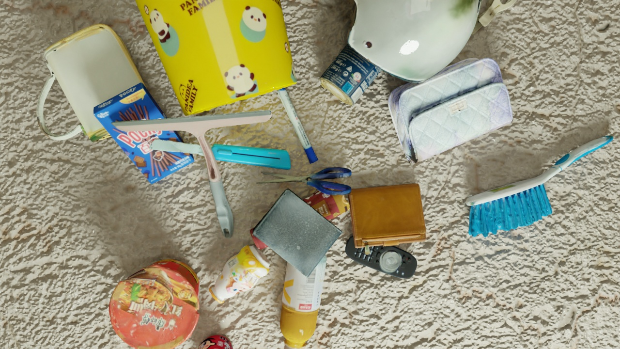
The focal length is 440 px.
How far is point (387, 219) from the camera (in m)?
0.77
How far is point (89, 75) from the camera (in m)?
0.69
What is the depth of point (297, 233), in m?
0.73
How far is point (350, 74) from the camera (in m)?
0.72
